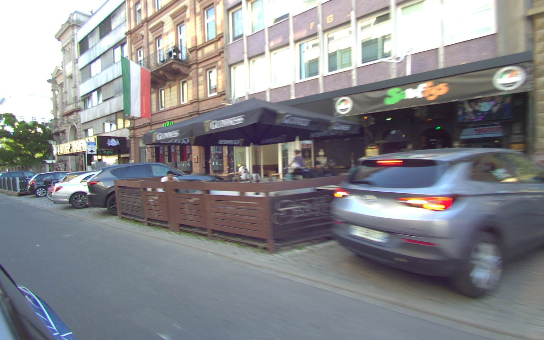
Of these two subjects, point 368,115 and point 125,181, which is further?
point 368,115

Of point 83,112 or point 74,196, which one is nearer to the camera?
point 74,196

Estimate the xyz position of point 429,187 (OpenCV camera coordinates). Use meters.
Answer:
(1.65, 0.19, 2.90)

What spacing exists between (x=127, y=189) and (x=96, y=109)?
24.8 metres

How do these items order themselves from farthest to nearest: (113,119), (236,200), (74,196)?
(113,119), (74,196), (236,200)

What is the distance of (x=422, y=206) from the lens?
2.90 m

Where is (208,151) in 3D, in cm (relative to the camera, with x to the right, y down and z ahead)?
(-387, -113, 1828)

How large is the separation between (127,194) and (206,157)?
966 centimetres

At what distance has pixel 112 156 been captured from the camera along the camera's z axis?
31.1 metres

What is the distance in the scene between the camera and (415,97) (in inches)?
302

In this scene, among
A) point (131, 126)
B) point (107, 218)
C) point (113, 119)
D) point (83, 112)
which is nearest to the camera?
point (107, 218)

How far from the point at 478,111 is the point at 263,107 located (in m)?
7.36

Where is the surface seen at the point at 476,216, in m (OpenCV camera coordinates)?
(2.04, 0.45, 2.77)

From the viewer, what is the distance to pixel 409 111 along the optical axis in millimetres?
9723

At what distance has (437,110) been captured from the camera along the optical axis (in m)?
8.89

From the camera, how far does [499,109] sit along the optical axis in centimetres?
803

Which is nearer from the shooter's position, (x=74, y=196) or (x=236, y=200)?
(x=236, y=200)

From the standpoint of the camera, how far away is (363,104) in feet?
28.1

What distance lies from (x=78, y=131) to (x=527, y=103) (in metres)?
37.8

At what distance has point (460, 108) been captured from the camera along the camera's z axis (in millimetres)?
8607

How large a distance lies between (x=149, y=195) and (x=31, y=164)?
56390 mm

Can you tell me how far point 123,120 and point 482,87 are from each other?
2583 cm

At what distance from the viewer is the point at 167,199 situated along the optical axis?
8078 millimetres
